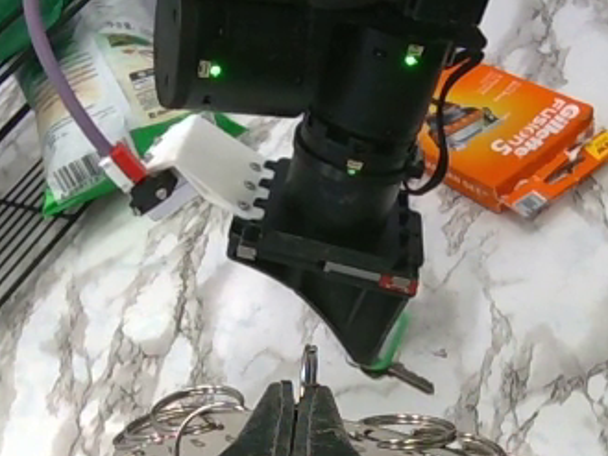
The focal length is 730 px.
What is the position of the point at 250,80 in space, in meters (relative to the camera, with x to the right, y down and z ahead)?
(-0.022, -0.060, 0.308)

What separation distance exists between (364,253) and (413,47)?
107 mm

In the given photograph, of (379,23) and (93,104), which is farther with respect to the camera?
(93,104)

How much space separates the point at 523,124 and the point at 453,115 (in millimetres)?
55

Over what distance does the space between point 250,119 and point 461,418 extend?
0.369 m

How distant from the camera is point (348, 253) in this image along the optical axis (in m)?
0.361

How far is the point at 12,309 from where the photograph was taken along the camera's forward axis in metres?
0.597

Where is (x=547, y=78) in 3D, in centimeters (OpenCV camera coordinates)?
(19.4, -11.8, 58.3)

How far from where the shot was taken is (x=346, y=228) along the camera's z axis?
0.361 meters

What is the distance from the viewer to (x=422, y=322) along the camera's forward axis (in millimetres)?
457

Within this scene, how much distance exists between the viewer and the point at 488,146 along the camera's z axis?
20.39 inches

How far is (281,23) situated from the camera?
300 mm

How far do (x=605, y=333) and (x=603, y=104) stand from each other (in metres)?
0.208

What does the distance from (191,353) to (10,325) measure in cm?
17.8

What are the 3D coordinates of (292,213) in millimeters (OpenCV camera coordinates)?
(-5, -7, 366)

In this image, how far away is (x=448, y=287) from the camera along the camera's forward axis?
1.542 ft

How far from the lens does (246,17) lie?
11.62 inches

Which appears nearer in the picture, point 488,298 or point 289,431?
point 289,431

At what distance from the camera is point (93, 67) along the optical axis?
0.617m

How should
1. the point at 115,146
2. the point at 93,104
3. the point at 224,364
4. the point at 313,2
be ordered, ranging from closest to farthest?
the point at 313,2 < the point at 115,146 < the point at 224,364 < the point at 93,104

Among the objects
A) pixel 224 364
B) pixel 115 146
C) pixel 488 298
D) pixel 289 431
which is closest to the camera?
pixel 289 431

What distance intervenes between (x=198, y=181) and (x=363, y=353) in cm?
14.6

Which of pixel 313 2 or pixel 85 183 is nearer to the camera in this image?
pixel 313 2
